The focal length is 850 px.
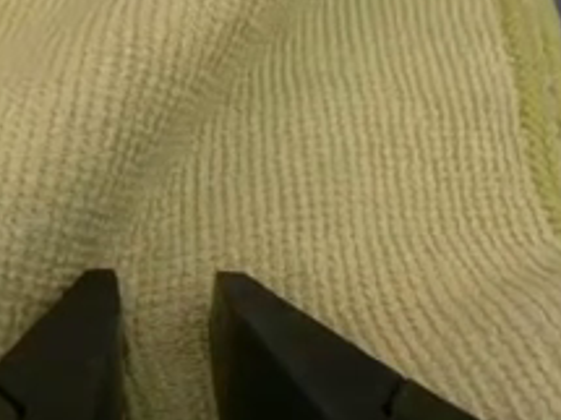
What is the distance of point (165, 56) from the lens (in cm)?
11.4

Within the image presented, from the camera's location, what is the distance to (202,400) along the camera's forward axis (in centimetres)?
10.2

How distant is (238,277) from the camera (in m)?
0.105

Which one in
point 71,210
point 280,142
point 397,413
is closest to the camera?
point 397,413

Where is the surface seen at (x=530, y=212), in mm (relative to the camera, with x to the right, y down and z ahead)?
(33, 0, 126)

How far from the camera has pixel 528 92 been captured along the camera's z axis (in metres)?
0.139

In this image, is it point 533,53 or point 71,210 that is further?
point 533,53

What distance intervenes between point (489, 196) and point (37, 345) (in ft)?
0.235

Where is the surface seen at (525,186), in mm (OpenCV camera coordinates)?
(33, -4, 129)

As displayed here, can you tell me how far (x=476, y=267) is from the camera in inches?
4.70

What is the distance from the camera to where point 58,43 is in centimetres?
11.3

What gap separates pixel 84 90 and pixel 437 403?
5.9cm

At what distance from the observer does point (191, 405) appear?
10.1 centimetres

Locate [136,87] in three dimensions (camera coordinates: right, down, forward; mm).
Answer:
(-19, -16, 111)

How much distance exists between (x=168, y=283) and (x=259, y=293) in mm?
14

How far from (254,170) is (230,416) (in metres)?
0.037

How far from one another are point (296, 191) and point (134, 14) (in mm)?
33

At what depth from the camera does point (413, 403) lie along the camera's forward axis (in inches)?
2.95

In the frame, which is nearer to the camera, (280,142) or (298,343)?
(298,343)

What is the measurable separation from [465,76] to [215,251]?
52mm

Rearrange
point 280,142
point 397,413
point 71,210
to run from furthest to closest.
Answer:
point 280,142
point 71,210
point 397,413

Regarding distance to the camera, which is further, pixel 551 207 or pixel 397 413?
pixel 551 207

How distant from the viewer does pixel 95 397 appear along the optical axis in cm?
7.1
